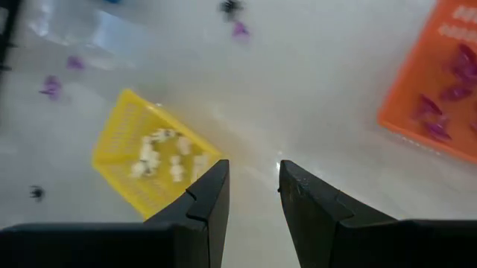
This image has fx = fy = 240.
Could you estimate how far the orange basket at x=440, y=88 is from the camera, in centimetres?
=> 22.1
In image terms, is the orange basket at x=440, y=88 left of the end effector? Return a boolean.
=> false
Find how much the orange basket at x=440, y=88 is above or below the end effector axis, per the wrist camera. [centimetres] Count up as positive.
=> 1.6
